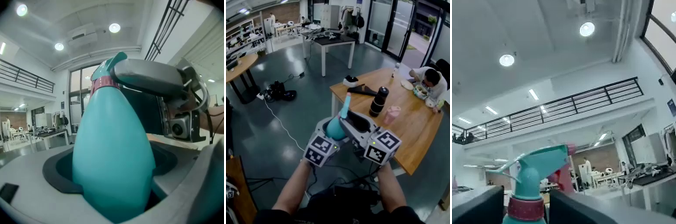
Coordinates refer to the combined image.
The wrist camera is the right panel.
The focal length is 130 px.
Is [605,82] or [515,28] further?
[605,82]

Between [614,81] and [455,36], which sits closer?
[455,36]

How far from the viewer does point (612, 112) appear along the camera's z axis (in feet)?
13.730

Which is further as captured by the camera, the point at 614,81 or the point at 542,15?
the point at 614,81

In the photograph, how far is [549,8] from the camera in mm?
3396

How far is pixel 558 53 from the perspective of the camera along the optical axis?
4.970 meters

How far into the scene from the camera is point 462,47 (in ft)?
10.434

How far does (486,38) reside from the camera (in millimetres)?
3338

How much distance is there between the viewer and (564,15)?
3.695m

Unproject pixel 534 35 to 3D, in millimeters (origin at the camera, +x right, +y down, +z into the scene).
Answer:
(-843, -2545, 3945)

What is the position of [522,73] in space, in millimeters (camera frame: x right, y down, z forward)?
(-1572, -1534, 4784)

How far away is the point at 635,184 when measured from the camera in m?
1.565

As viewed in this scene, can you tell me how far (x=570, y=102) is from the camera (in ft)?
15.828

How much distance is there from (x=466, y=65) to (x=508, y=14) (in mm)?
2378

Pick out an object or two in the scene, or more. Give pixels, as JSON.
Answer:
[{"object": "red collar", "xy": [527, 207]}]

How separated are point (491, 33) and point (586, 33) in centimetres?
296.9

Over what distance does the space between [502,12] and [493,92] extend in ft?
9.569

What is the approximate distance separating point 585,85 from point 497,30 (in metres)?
3.542
